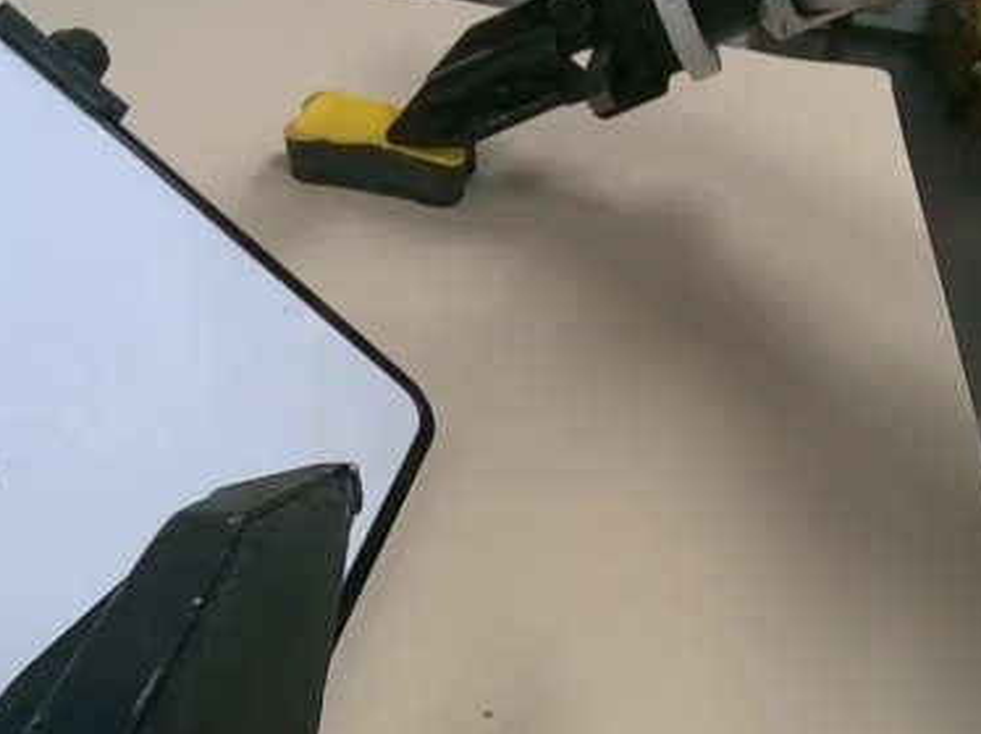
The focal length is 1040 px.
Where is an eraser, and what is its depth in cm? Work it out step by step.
Position in the image: (379, 145)
Endpoints: (284, 130), (472, 165)
Apparent size = √((472 − 284)² + (165 − 130)²) = 191 px
True size ≈ 7.5 cm
Distance from the camera = focal length × true size ÷ apparent size = 1040 × 7.5 ÷ 191 = 40.8 cm
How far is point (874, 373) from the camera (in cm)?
35.6
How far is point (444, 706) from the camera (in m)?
0.222
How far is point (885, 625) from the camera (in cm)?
26.2
